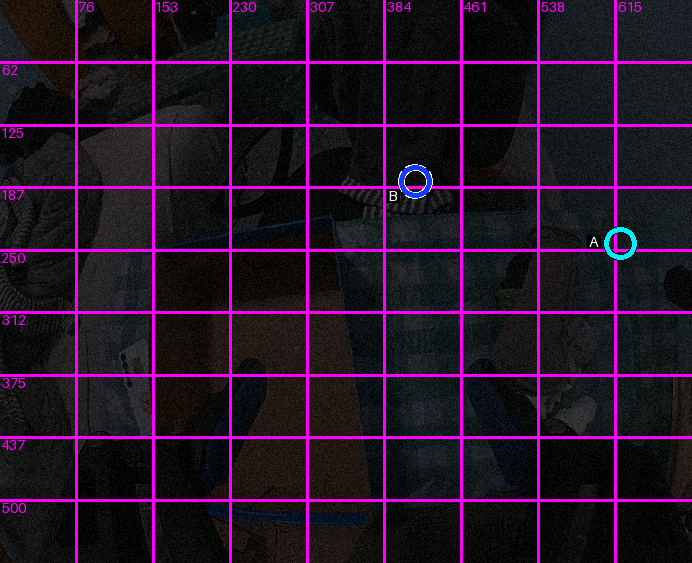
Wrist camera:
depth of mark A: 14.6 inches
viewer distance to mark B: 26.0 inches
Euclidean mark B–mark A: 17.8 inches
